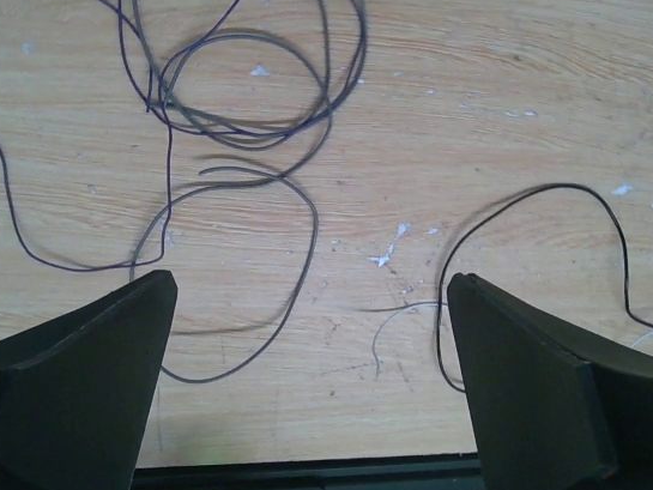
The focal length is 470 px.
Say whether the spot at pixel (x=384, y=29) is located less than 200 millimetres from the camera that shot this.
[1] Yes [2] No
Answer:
2
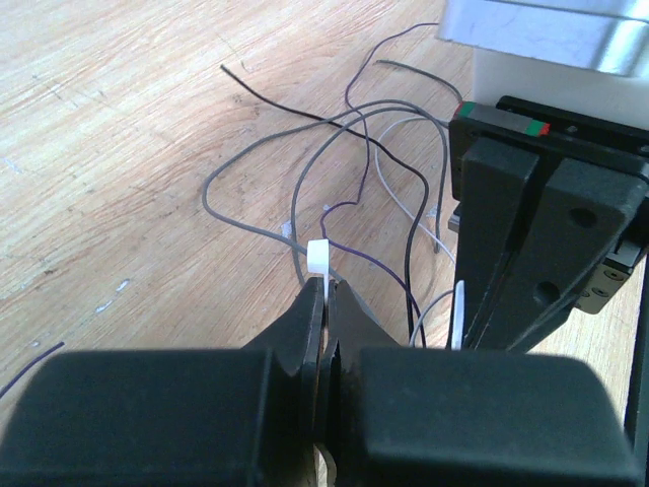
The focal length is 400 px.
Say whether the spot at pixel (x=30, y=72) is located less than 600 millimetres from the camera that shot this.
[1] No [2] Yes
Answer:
2
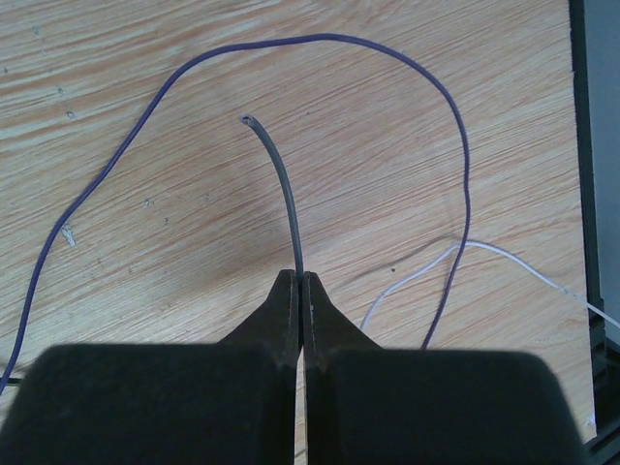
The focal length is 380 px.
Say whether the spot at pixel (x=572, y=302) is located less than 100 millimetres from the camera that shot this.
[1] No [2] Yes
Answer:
1
